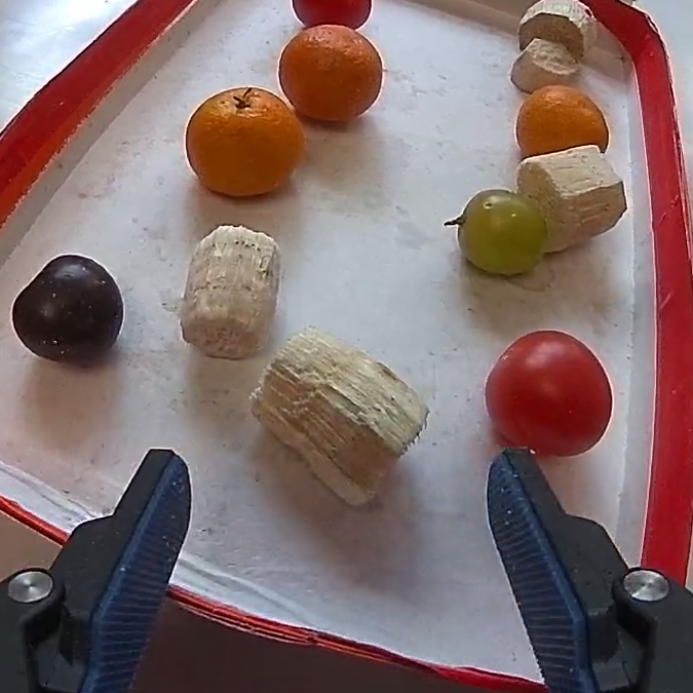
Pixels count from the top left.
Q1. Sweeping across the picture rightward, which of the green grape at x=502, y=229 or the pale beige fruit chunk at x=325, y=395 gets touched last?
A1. The green grape

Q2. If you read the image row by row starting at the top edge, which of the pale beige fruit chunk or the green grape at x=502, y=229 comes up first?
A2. The green grape

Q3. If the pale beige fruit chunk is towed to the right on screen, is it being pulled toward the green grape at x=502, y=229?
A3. Yes

